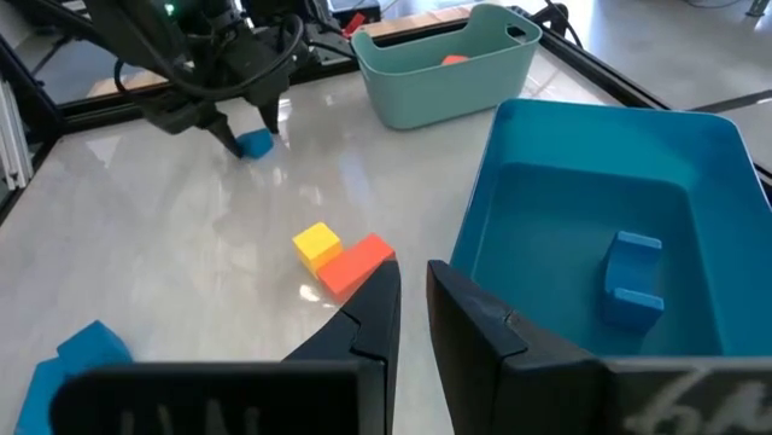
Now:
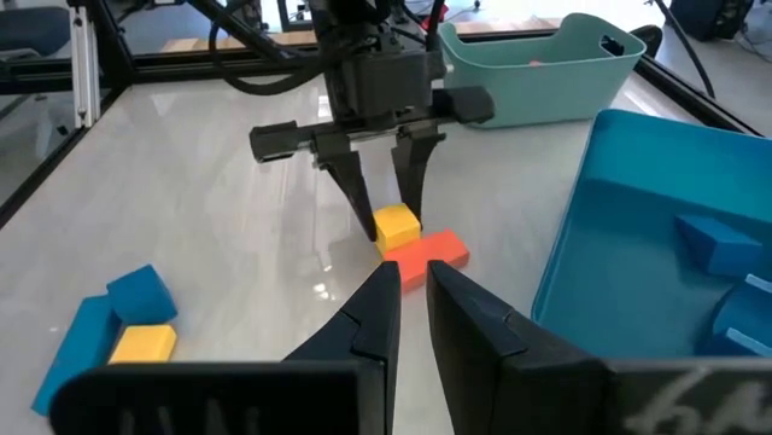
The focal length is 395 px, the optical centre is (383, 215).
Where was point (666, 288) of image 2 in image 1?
[574, 258]
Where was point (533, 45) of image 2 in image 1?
[447, 40]
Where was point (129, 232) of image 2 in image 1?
[77, 289]
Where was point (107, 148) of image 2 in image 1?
[45, 206]
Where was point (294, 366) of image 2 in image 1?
on the gripper
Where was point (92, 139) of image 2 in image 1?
[28, 199]
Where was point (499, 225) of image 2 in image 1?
[426, 223]
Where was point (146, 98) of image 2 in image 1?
[81, 146]
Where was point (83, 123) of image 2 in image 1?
[17, 184]
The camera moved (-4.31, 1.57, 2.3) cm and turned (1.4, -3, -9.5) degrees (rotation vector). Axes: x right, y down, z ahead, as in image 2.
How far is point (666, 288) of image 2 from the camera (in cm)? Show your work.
Match in image 1: (574, 258)
Lens distortion: small
Without the rotation = (574, 258) rotated by (-1.4, 3, 9.5) degrees = (590, 303)
Parallax in x = 590 − 666 = -76 px
Pixels from centre = 590 − 383 = 207 px
Depth = (focal length × move right − pixels from centre × move ahead) / parallax = (395 × (-4.31) − 207 × 2.3) / (-76) = (-1702.45 − 476.1) / (-76) = -2178.55 / (-76) = 28.7 cm
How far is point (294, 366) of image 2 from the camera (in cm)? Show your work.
Match in image 1: it moves with the camera, so can't triangulate
Depth by eye ≈ 3.5 cm
